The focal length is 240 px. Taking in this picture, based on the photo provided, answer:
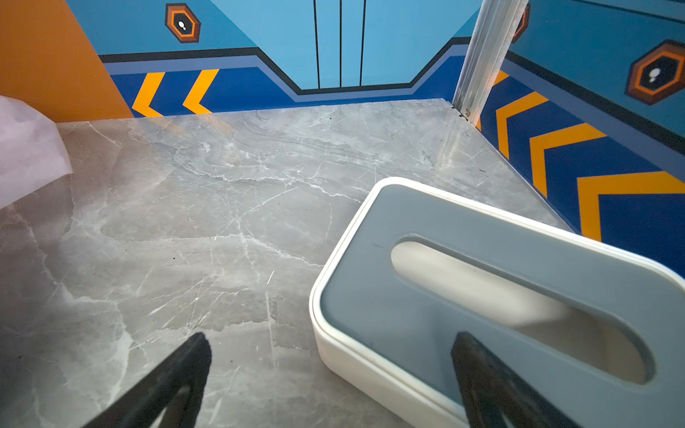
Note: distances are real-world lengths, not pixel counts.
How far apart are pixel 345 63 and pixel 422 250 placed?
1.163ft

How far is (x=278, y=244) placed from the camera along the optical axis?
8.75 inches

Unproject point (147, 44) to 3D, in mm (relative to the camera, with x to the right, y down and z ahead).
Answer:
(-274, -225, 353)

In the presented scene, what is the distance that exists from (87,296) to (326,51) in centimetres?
40.2

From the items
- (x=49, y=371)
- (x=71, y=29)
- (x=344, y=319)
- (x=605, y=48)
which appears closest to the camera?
(x=344, y=319)

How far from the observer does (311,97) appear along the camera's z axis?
16.90 inches

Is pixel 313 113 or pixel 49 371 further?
pixel 313 113

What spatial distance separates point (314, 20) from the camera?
35.6 cm

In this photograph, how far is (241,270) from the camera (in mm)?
206

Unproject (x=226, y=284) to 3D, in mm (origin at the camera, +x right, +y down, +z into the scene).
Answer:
(-89, 59, 197)

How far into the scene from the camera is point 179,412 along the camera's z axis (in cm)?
7.9

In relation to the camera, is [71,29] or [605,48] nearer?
[605,48]

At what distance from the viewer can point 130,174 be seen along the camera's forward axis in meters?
0.294

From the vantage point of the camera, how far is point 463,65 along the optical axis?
41.8 cm

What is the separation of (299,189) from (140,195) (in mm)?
177

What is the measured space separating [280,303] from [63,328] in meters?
0.157

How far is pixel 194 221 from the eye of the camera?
0.793ft

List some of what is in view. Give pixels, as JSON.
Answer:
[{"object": "crumpled pale-pink plastic bag", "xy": [26, 148]}, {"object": "grey lid", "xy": [482, 277]}]
